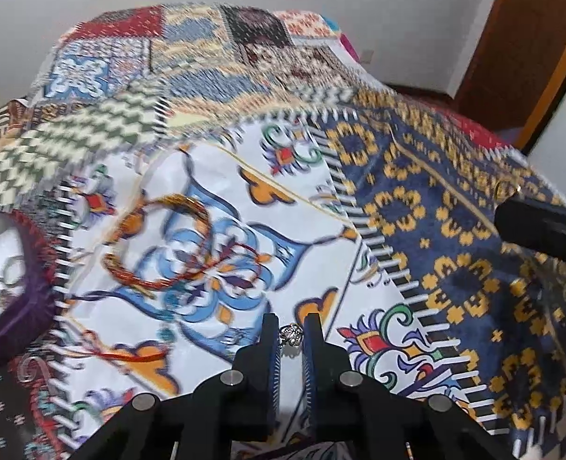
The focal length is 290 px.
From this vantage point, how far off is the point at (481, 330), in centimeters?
10.9 cm
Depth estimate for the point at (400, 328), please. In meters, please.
0.136 m
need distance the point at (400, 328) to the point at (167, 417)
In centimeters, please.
12.0 cm
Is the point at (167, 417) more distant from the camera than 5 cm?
Yes
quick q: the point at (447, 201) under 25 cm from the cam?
Yes
